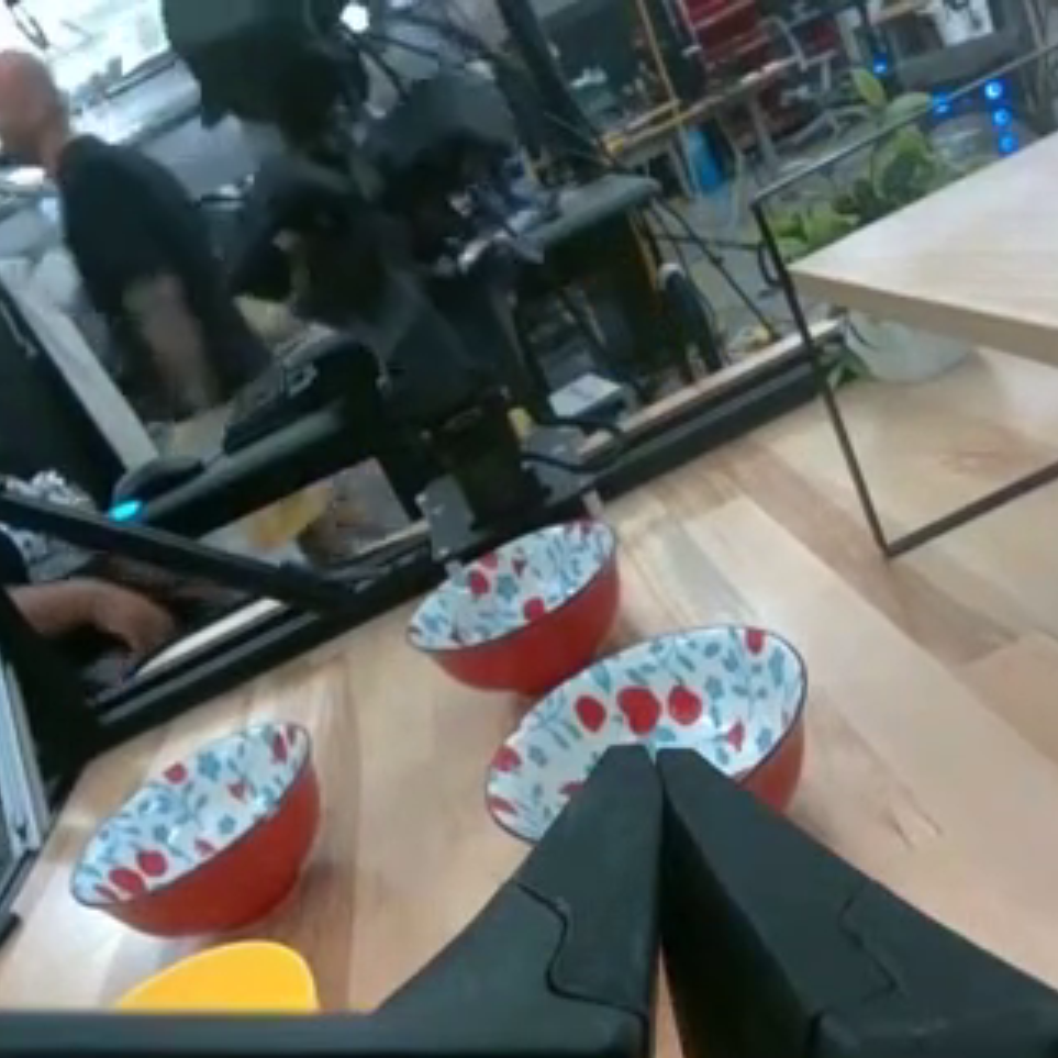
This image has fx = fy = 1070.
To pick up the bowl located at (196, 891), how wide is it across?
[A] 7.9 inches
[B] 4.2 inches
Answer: B
